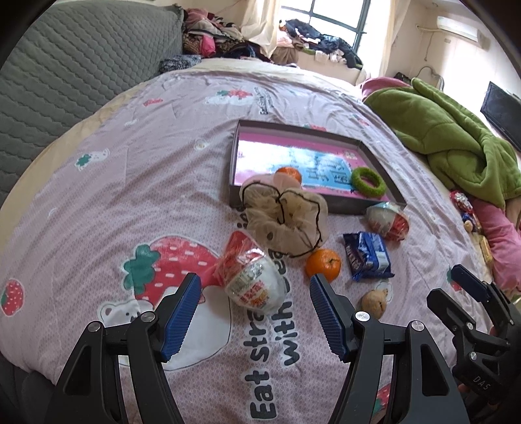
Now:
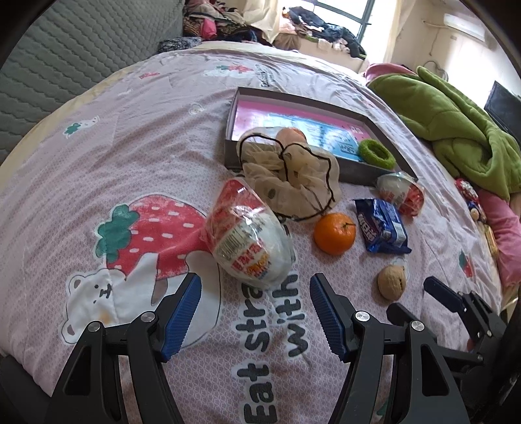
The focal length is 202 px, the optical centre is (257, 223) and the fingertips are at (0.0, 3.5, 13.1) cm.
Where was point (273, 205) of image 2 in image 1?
[272, 245]
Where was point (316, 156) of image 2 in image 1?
[308, 200]
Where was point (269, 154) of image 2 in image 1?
[267, 199]
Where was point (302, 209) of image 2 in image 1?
[296, 248]
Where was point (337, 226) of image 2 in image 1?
[324, 261]
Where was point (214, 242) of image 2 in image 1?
[225, 282]
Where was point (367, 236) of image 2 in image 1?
[353, 265]
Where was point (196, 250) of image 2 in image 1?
[211, 285]
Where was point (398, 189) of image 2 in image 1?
[384, 220]
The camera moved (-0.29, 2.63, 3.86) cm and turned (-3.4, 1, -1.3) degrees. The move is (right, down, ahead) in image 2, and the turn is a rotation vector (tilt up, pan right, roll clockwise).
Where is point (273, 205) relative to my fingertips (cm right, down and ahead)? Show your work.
Same point in image 1: (272, 245)
Lens distortion: small
With the camera's turn undone = (272, 245) rotated by (3.4, -1, 1.3) degrees = (268, 233)
Shift in y = 233 - 205 = 28 px
Pixels from centre = 233 - 223 = 10 px
Depth = (focal length · move down - pixels from centre · move ahead) / shift = (202 · 2.63 - 10 · 3.86) / 28 = (531.26 - 38.6) / 28 = 492.66 / 28 = 17.6 cm
Right of the camera = (x - centre x) · depth / focal length = (273 - 257) · 17.6 / 202 = 1.4 cm
Down from the camera = (y - centre y) · depth / focal length = (205 - 223) · 17.6 / 202 = -1.6 cm
From the fingertips = (right, down, depth) - fingertips = (1.4, -1.6, 17.6) - (0.0, 3.5, 13.1) = (1.4, -5.1, 4.5) cm
Would closing now pinch that exact spot? no
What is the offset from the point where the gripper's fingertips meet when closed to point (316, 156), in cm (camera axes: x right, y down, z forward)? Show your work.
Same point in image 1: (308, 200)
Lens distortion: too large to triangulate
Estimated depth ≈ 17.5 cm
Right of the camera ≈ 5.5 cm
Down from the camera ≈ -6.3 cm
From the fingertips = (right, down, depth) - fingertips = (5.5, -6.3, 17.5) - (0.0, 3.5, 13.1) = (5.5, -9.8, 4.4) cm
Would closing now pinch that exact spot? no
